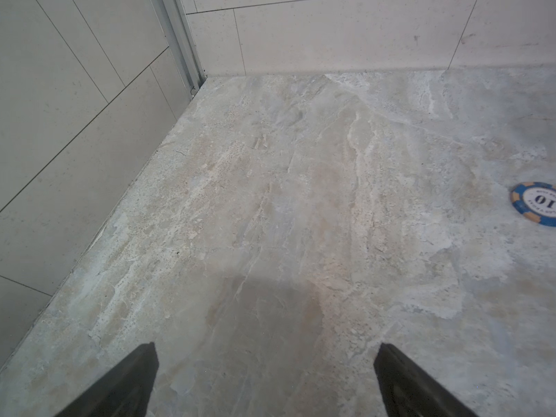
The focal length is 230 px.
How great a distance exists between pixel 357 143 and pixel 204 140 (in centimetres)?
18.6

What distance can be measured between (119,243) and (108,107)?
181 millimetres

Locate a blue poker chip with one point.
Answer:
[544,204]

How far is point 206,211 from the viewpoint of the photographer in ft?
0.76

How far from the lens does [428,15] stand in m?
0.32

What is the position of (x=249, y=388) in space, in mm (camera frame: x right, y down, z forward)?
(-18, 108, 143)

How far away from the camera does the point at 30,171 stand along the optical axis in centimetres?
22.2

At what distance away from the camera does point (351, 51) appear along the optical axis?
0.37 metres

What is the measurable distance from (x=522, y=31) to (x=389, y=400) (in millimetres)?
436

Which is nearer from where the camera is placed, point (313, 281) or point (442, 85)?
point (313, 281)

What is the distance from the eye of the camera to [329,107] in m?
0.31

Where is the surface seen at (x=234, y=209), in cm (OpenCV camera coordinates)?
(-4.4, 0.2, 22.9)

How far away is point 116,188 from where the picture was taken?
31.2cm

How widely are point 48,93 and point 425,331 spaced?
1.274 feet

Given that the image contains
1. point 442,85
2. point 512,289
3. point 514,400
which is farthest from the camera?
point 442,85

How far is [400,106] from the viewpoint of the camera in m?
0.29

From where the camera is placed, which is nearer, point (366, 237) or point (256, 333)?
point (256, 333)

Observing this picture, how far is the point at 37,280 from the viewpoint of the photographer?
0.23 meters
